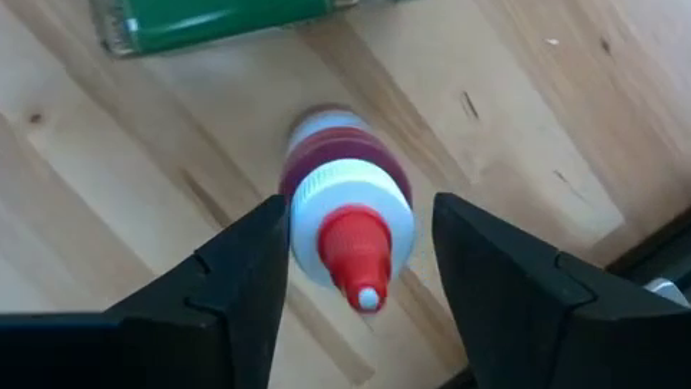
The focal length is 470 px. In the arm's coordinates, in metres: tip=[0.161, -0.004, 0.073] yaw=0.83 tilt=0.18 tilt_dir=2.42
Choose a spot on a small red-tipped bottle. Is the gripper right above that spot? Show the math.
Small red-tipped bottle: at (350, 228)
Where the gripper would land: (370, 219)
Error right in the picture ≈ -0.005 m
Error up in the picture ≈ 0.002 m
Picture right, in the arm's axes = (cos(yaw), sin(yaw)) = (cos(0.83), sin(0.83)) = (0.675, 0.738)
Picture up, in the arm's axes = (-sin(yaw), cos(yaw)) = (-0.738, 0.675)
Move = error right × picture right + error up × picture up = -0.005 × (0.675, 0.738) + 0.002 × (-0.738, 0.675) = (-0.005, -0.002) m
Target = tip + move = (0.161, -0.004) + (-0.005, -0.002) = (0.156, -0.006) m
Distance to move = √((-0.005)² + (-0.002)²) = 0.005 m
Lined up (within 0.02 m)? 0.005 < 0.02, so yes
